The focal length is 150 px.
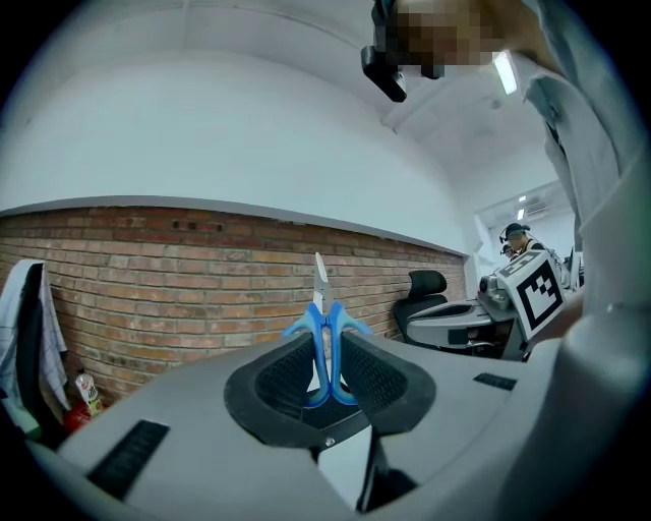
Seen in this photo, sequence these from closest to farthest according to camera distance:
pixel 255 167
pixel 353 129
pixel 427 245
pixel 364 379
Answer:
pixel 364 379 < pixel 255 167 < pixel 353 129 < pixel 427 245

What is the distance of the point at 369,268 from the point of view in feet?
3.235

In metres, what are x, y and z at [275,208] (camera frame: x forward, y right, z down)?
(0.601, -0.219, -0.207)

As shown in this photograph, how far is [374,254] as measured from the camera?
1036 millimetres

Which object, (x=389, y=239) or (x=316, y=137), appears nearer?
(x=316, y=137)

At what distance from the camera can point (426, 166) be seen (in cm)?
174.0

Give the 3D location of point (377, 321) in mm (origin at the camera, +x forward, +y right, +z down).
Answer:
(928, 320, 408)

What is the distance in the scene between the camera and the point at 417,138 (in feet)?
6.435

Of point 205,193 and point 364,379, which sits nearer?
point 364,379

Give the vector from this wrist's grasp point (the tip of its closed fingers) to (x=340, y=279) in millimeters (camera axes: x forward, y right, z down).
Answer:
(744, 59, 66)

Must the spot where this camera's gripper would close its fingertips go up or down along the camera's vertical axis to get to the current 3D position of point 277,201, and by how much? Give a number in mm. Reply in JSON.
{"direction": "up", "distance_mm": 287}

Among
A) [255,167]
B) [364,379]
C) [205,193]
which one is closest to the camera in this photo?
[364,379]

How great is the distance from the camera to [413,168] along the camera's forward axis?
4.701 feet

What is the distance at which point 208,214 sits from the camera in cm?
58.3

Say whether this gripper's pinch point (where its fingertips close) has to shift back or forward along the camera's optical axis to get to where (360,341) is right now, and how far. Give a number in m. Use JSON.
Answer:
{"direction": "back", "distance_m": 0.023}

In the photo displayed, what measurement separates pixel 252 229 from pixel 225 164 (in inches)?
12.22

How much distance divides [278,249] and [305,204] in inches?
9.90

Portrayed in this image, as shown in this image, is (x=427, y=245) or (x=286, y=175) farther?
(x=427, y=245)

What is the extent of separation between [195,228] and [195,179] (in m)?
0.213

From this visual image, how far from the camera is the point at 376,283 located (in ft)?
3.245

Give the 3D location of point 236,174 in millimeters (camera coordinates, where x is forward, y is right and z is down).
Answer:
(528, -373, -340)

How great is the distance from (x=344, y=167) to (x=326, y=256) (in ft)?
1.804

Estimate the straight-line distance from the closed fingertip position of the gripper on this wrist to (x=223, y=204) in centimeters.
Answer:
64.6

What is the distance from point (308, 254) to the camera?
789mm

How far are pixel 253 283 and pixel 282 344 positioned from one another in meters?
0.625

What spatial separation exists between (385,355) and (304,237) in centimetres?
76.2

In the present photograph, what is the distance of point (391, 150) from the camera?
4.165ft
